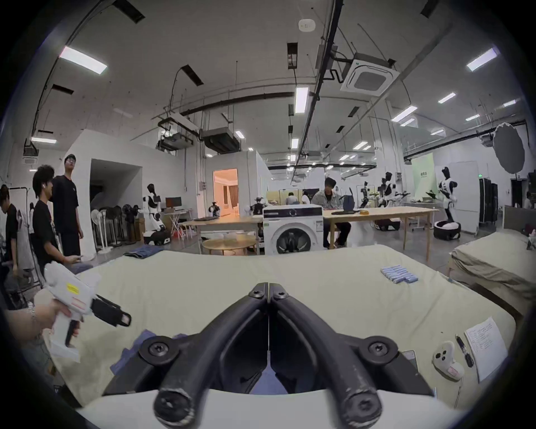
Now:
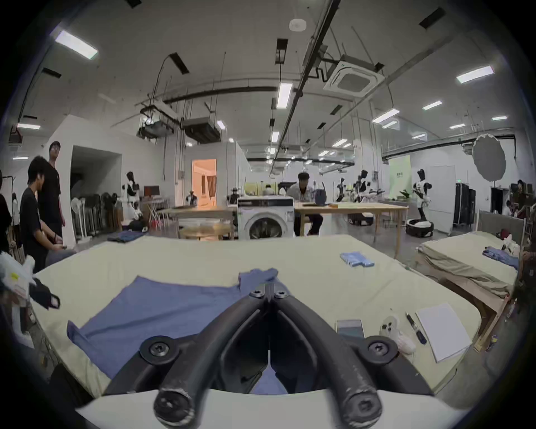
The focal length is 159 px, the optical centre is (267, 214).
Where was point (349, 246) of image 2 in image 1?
[387, 258]
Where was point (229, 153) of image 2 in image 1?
[250, 162]
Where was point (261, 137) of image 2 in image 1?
[281, 145]
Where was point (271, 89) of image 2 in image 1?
[287, 94]
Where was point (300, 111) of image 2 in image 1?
[318, 115]
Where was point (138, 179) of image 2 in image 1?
[159, 191]
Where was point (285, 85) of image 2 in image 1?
[301, 89]
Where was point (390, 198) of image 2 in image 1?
[416, 199]
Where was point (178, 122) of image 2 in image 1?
[197, 133]
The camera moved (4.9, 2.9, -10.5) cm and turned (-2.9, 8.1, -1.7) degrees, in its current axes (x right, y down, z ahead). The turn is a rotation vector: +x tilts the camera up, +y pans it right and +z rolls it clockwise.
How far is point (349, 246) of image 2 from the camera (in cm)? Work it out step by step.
In image 1: (387, 258)
Lens distortion: too large to triangulate
Depth ≈ 94.5 cm
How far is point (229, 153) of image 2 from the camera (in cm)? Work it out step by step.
In image 1: (250, 162)
Lens distortion: small
Without the rotation = (250, 162) rotated by (2.9, -8.1, 1.7) degrees = (228, 151)
Parallax in y = 151 − 153 = -2 px, too small to triangulate
Depth ≈ 634.3 cm
